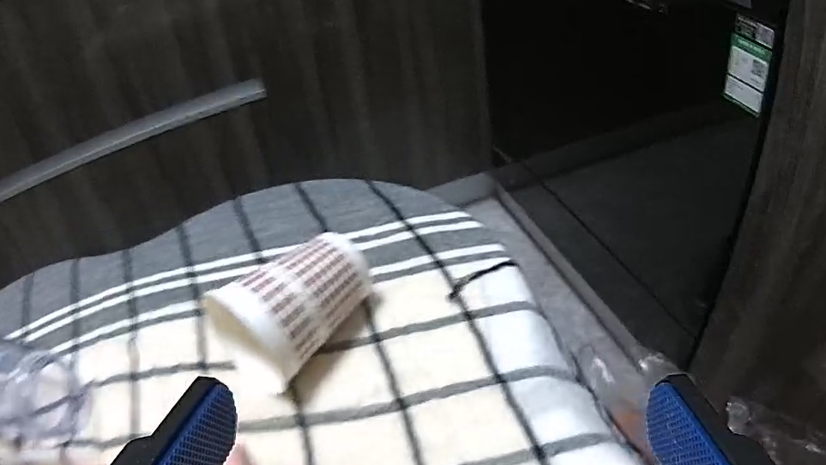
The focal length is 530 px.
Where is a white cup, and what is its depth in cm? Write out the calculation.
Position in the image: (277, 316)
Edges: (267, 264), (313, 354)
Size in the image = sqrt((313 - 267)^2 + (354 - 264)^2) = 101 px
Actual size ≈ 6.0 cm
Depth = focal length * actual size / size in the image = 530 * 6.0 / 101 = 31.5 cm
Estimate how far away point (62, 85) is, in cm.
71.0
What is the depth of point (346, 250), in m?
0.34
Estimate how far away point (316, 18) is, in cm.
83.9
